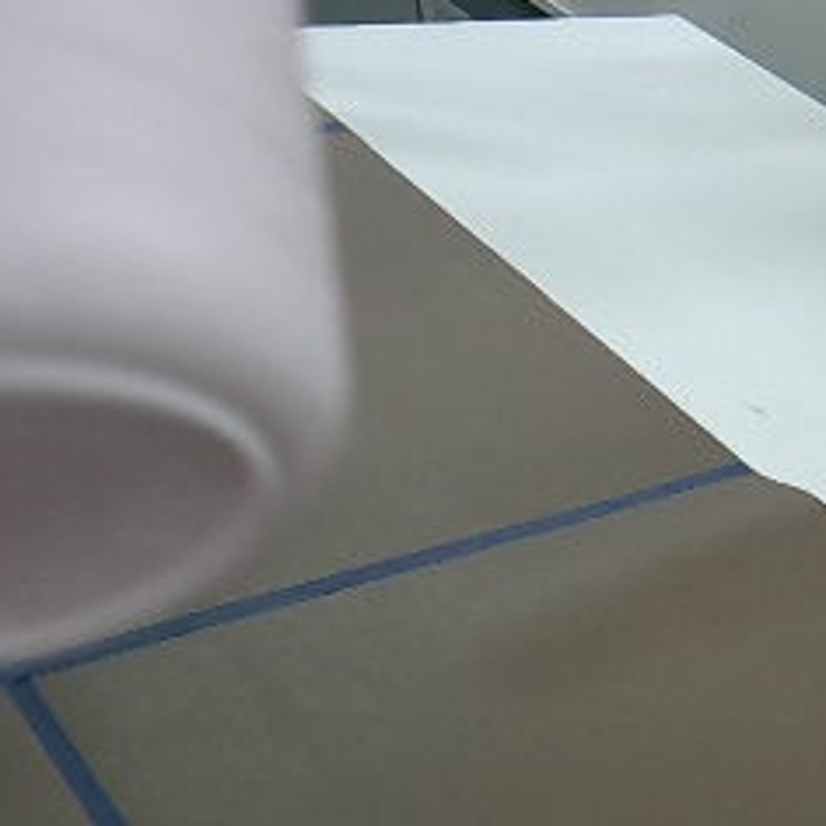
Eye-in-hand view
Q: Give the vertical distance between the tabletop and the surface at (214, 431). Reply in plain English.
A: Its height is 337 mm.
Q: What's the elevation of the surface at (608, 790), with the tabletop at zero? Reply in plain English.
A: Its height is 0 mm.
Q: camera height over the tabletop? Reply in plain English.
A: It's 437 mm up.
